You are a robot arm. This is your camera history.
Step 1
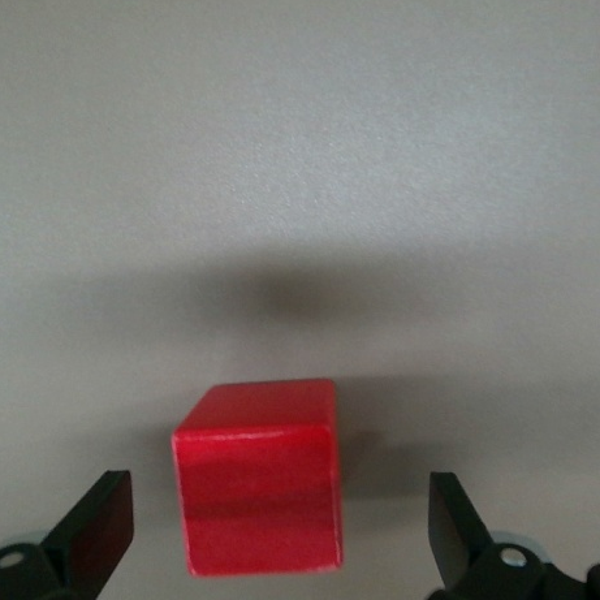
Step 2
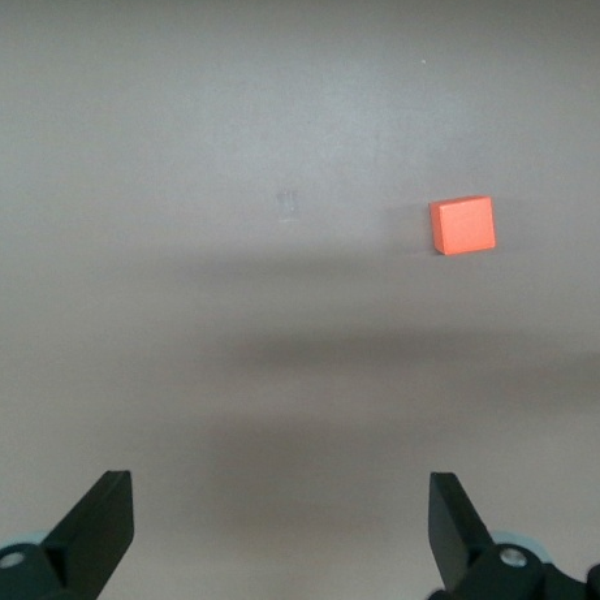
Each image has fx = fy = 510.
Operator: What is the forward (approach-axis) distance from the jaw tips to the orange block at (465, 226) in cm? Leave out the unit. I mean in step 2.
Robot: 32.6
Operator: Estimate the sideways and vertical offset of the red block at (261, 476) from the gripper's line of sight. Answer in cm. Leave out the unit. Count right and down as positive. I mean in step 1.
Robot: -0.6, -0.7
